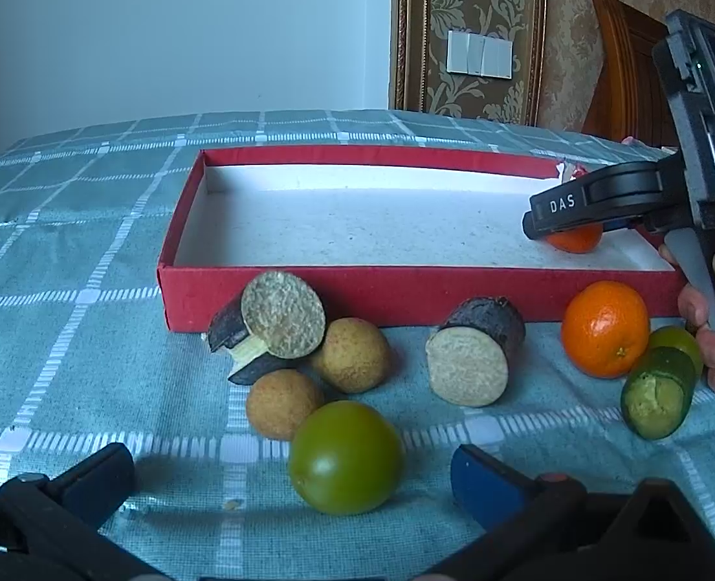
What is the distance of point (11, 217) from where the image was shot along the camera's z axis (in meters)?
0.31

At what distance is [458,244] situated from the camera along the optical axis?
302mm

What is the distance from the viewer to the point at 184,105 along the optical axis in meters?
0.79

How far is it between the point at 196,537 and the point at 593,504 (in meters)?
0.11

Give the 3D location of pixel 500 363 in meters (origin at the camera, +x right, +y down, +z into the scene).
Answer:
(0.053, 0.026, 0.171)

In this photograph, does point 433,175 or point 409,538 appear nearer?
point 409,538

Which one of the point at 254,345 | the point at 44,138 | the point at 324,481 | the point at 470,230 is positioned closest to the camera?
the point at 324,481

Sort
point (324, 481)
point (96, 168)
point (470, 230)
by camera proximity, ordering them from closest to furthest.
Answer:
point (324, 481), point (470, 230), point (96, 168)

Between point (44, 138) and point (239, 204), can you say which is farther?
point (44, 138)

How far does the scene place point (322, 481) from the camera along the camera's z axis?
0.12 metres

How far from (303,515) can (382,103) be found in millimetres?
873

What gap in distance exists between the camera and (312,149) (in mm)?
356

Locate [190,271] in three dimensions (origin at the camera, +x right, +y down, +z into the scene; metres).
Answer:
(-0.067, -0.008, 0.188)

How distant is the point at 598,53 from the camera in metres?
1.10

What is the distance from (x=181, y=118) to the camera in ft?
2.01

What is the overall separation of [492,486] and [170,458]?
10.5 centimetres

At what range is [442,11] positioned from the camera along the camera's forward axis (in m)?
0.82

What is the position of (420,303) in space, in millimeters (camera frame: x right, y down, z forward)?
(28, 6, 214)

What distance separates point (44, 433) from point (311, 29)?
0.87 metres

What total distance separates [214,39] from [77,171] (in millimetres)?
478

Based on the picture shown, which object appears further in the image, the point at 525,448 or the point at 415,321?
the point at 415,321

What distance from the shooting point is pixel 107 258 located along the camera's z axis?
264mm

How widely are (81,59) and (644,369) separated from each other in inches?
34.78
